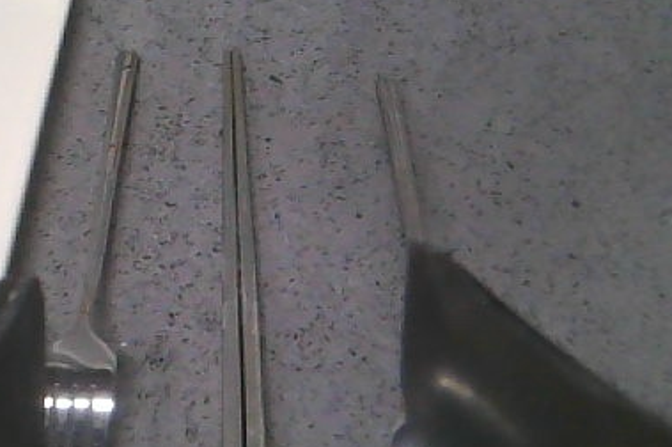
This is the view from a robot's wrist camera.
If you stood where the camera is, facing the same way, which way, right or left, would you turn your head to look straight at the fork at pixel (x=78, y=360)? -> left
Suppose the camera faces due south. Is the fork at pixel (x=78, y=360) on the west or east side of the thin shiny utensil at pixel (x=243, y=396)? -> east
